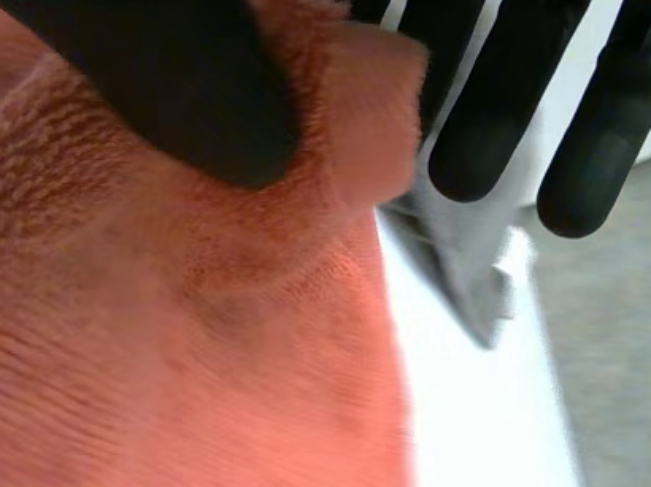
Input: How much distance separates the camera from point (540, 444)? Use mm.
Output: 538 millimetres
Input: What is the depth value of point (508, 397)? Use mm.
Output: 498 millimetres
Input: Which object, point (491, 211) or point (643, 345), has more distance to the camera?
Output: Point (643, 345)
